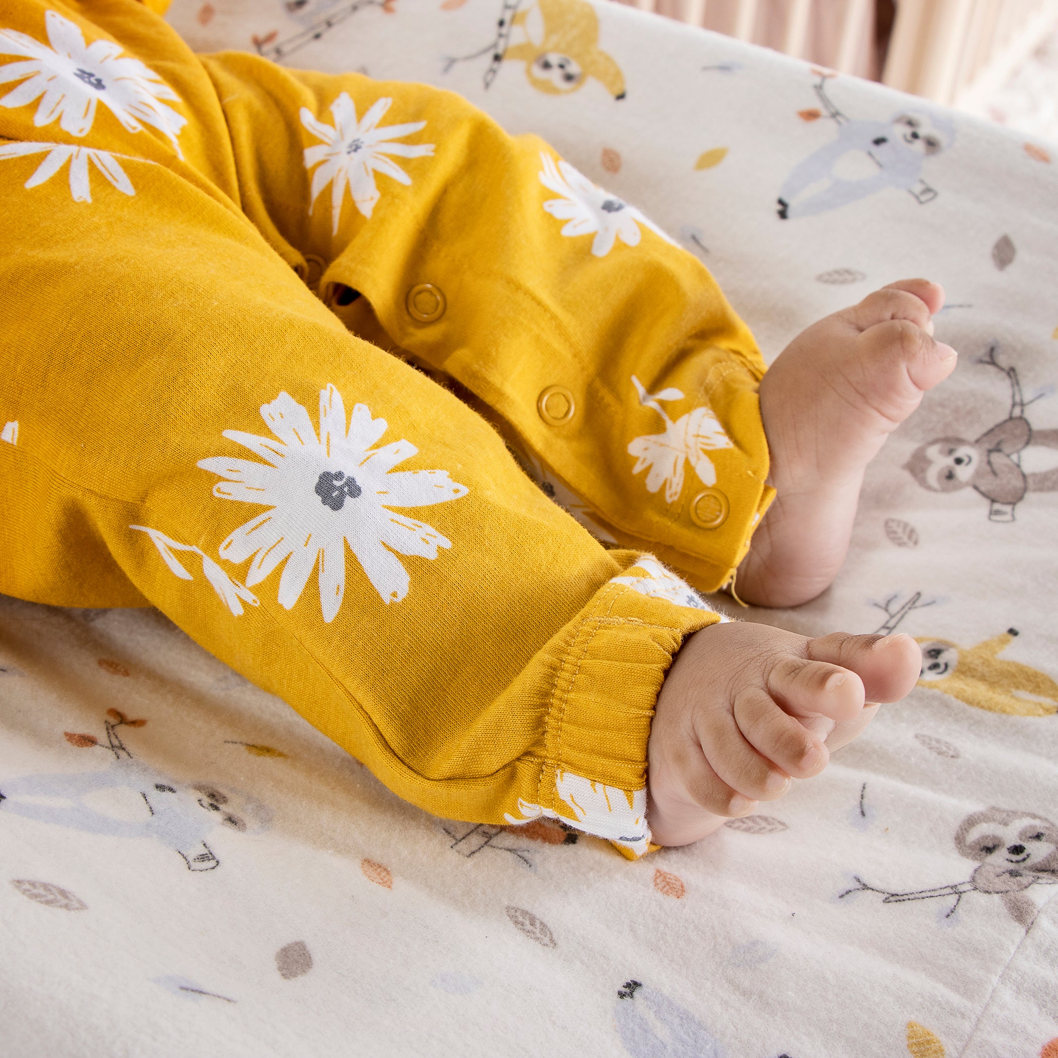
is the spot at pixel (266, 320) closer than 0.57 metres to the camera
yes
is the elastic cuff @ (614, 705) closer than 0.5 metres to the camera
yes
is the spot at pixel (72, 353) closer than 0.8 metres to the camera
yes
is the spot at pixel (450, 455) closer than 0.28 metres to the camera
no
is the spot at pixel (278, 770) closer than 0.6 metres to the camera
yes
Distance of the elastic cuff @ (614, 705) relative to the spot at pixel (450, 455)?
approx. 0.086 metres
